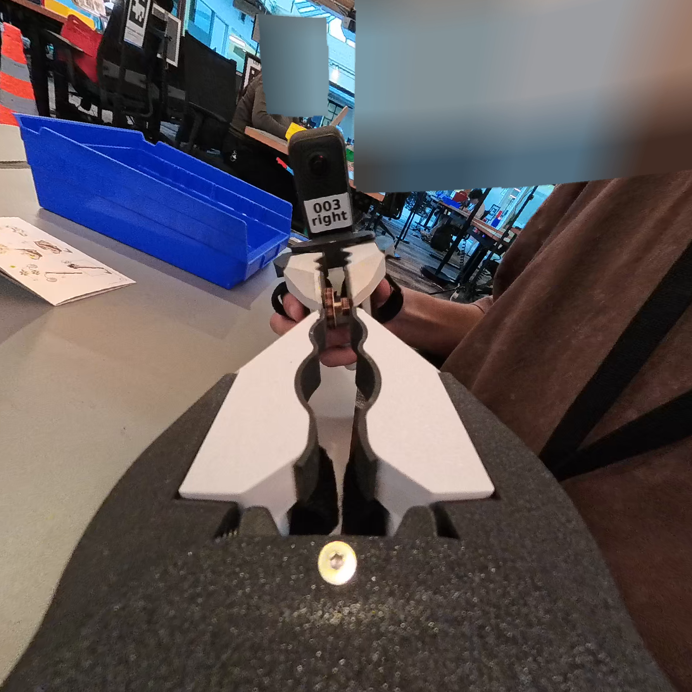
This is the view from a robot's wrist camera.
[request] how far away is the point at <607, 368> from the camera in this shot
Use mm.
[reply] 172
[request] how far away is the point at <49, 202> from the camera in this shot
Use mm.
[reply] 397
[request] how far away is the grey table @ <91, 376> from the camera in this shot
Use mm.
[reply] 244
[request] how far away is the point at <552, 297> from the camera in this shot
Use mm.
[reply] 228
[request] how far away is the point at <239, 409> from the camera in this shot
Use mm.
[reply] 83
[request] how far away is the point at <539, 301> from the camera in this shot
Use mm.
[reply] 235
